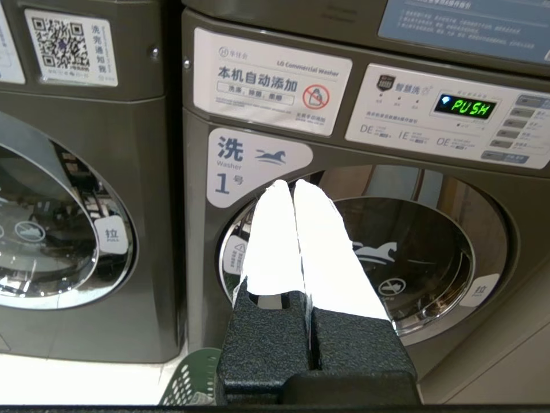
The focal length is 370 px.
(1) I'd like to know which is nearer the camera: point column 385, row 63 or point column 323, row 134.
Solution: point column 385, row 63
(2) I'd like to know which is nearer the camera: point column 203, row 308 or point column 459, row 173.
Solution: point column 459, row 173
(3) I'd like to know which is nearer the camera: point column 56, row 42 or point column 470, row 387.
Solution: point column 56, row 42
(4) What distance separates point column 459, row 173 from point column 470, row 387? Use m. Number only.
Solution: 0.802
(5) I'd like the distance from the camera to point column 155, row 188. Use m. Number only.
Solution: 0.640
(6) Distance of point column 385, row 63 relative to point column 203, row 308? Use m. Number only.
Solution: 0.646
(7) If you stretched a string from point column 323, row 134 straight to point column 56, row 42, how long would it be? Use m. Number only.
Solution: 0.356
